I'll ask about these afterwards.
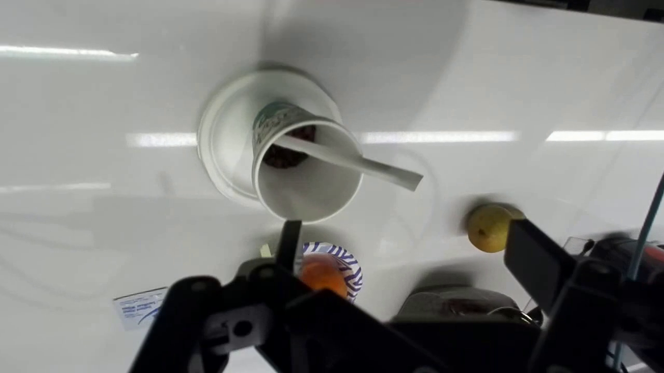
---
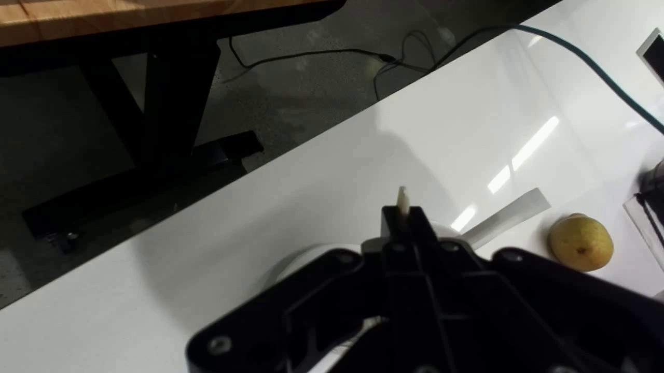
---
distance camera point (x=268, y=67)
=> About 1513 millimeters
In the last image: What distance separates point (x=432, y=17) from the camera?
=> About 2201 millimeters
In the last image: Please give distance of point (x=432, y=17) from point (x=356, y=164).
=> About 2125 millimeters
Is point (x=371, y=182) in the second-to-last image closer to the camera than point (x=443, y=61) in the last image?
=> Yes
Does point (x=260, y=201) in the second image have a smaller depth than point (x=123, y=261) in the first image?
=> Yes
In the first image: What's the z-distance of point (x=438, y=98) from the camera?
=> About 445 millimeters
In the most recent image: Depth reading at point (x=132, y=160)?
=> About 1122 millimeters
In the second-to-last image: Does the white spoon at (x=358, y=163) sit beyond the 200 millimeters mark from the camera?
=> Yes
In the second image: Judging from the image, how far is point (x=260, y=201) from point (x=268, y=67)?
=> About 1303 millimeters
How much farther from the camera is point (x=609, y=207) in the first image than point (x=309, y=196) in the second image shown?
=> 294 millimeters
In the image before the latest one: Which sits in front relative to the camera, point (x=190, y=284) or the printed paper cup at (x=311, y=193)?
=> Point (x=190, y=284)
